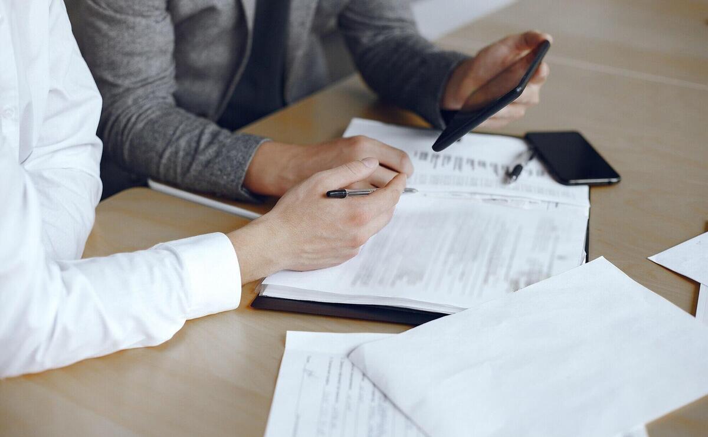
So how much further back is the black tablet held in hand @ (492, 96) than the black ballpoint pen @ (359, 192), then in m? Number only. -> 0.170
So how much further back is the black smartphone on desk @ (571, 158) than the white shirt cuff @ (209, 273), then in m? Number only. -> 0.265
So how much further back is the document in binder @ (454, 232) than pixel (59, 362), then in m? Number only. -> 0.167
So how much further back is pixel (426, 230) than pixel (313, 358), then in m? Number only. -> 0.157
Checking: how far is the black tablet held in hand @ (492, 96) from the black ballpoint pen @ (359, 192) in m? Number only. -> 0.262
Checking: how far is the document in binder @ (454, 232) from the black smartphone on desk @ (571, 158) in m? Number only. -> 0.231
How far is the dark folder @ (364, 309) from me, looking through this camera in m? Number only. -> 0.890
